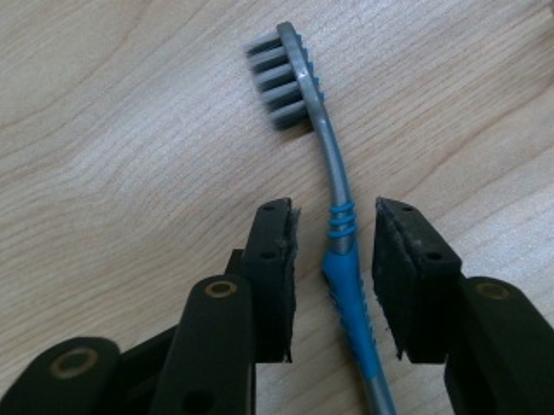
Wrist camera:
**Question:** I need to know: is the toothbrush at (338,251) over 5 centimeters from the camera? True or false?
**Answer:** true

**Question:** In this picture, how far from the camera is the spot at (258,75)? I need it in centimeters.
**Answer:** Somewhere near 10.9 centimeters.

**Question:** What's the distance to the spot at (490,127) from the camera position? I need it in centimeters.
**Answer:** Approximately 11.1 centimeters.

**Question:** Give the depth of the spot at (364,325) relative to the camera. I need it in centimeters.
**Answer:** It's roughly 10.6 centimeters from the lens.

